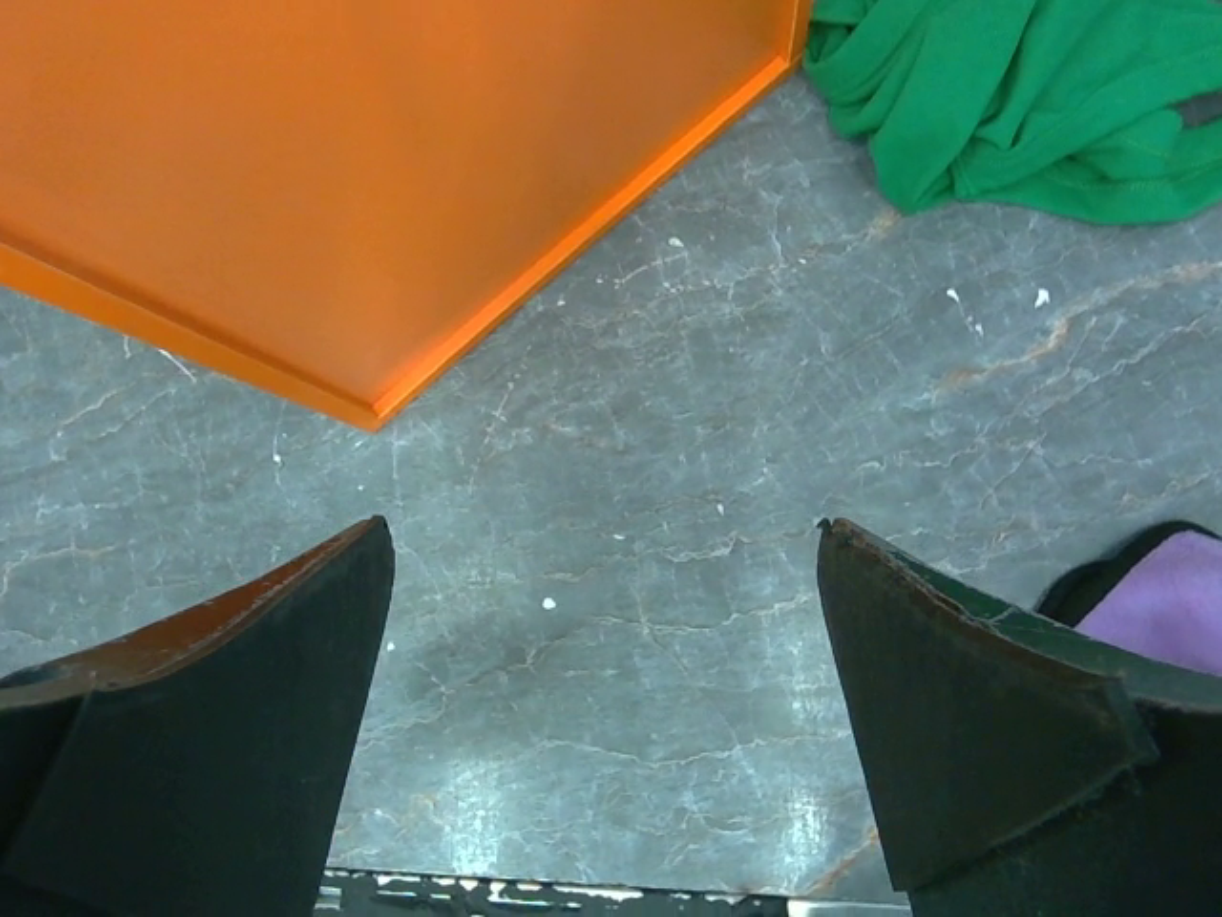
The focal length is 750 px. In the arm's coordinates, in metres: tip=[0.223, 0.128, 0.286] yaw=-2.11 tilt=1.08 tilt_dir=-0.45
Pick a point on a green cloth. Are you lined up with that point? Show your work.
Green cloth: at (1033, 104)
Spot straight below the gripper: (686, 581)
Gap right in the image ~ 0.180 m
Gap up in the image ~ 0.230 m
Image right, in the arm's axes = (cos(yaw), sin(yaw)) = (cos(-2.11), sin(-2.11)) = (-0.513, -0.858)
Image up, in the arm's axes = (-sin(yaw), cos(yaw)) = (0.858, -0.513)
Move = gap right * image right + gap up * image up = 0.180 * (-0.513, -0.858) + 0.230 * (0.858, -0.513) = (0.105, -0.272) m
New position = tip + move = (0.223, 0.128) + (0.105, -0.272) = (0.328, -0.144) m
Length of the move = sqrt(0.105**2 + (-0.272)**2) = 0.292 m
Lined up (within 0.02 m)? 0.292 >= 0.02, so no
